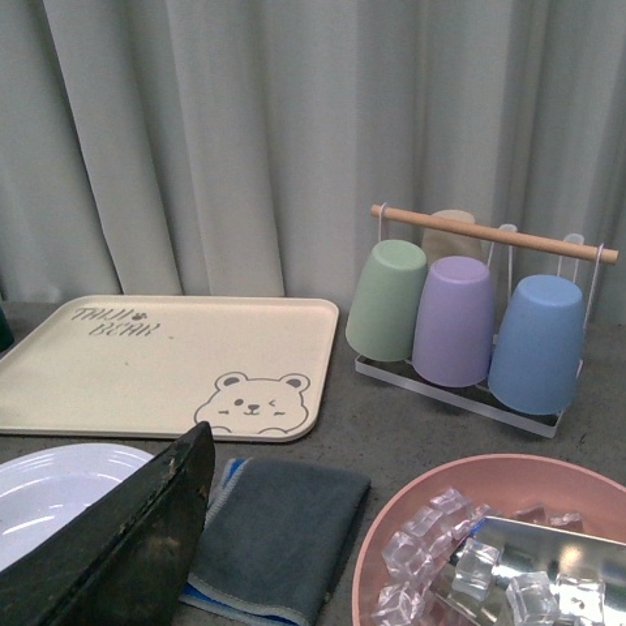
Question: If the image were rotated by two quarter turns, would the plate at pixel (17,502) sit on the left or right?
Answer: Right

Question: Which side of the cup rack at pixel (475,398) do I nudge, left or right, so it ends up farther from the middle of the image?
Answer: Left

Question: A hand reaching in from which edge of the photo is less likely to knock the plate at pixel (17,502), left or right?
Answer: Right

